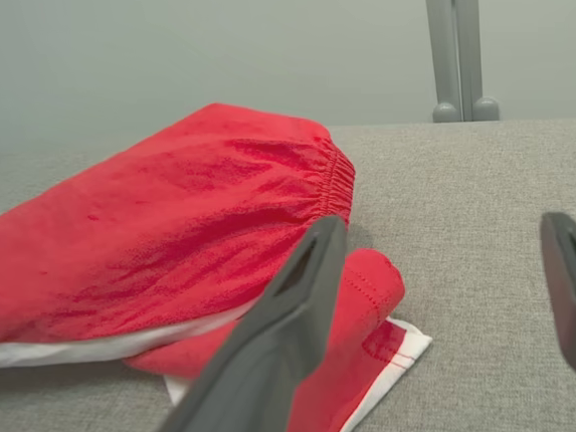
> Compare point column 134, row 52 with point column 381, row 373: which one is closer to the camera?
It looks like point column 381, row 373 is nearer.
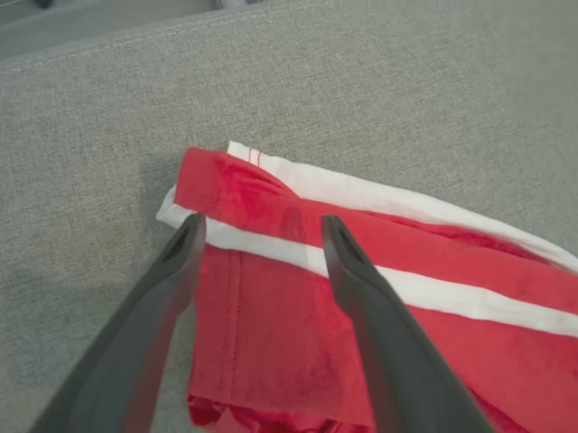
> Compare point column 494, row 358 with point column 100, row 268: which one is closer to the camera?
It looks like point column 100, row 268 is nearer.
